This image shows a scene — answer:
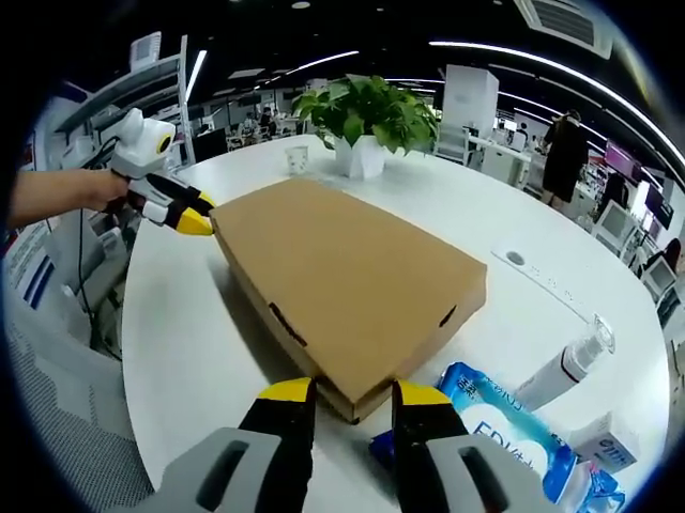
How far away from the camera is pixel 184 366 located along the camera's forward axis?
0.183 meters

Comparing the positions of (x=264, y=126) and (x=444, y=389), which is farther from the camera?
(x=264, y=126)

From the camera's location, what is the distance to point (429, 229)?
39.1 centimetres

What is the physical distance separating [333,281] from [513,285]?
293 millimetres

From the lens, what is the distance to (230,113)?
414.9cm

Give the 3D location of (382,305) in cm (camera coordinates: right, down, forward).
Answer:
(1.8, 1.8, 13.1)

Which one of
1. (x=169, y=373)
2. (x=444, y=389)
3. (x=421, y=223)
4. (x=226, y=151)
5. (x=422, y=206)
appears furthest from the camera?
(x=226, y=151)

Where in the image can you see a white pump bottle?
[562,369]

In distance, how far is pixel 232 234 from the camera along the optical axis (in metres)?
0.193

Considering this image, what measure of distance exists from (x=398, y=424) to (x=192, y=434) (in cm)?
20.0

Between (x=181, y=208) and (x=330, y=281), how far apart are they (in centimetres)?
20.4

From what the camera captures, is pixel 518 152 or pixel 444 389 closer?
pixel 444 389

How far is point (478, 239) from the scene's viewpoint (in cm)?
37.3

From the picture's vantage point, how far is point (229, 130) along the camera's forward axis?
166.40 inches

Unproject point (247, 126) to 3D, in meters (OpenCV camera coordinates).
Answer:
(-2.610, -3.701, 4.312)

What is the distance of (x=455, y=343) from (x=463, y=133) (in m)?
3.199

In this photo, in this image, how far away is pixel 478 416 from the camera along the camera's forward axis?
0.417ft

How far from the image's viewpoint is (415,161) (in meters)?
0.796
